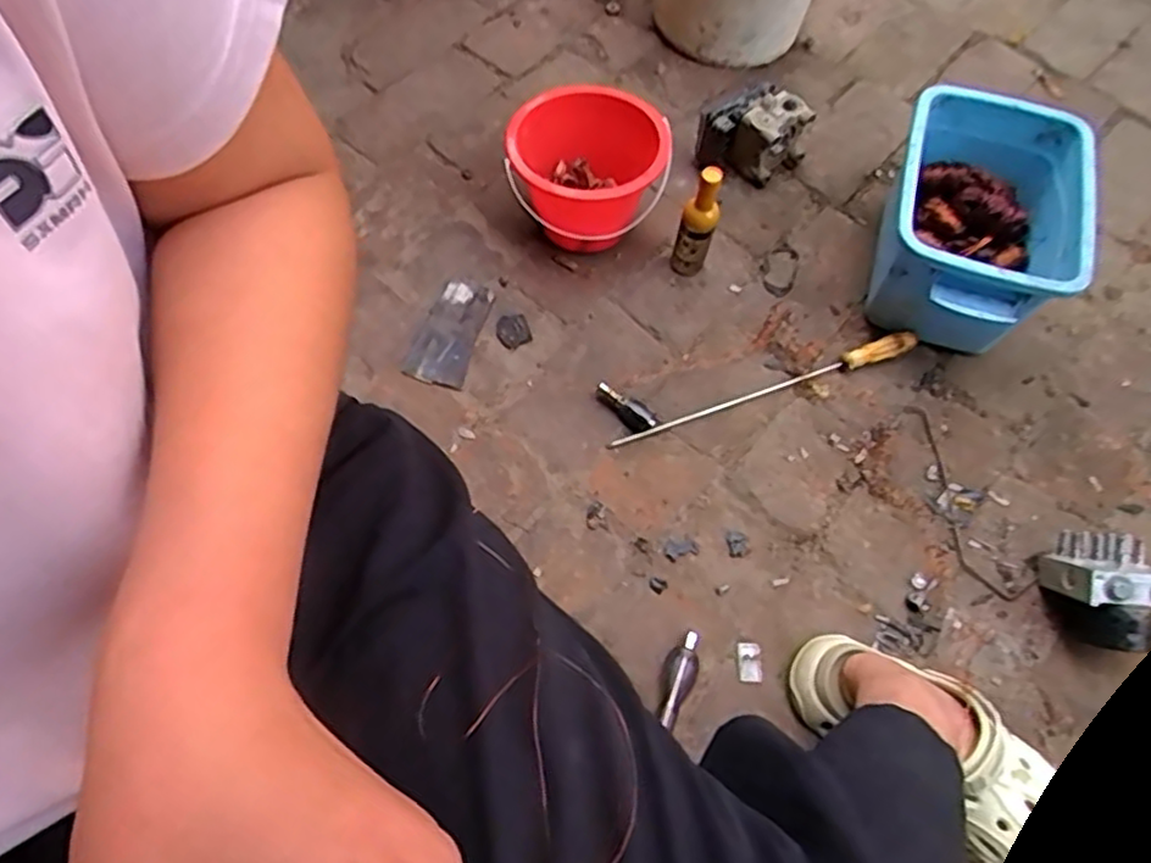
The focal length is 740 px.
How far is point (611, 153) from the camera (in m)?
0.880
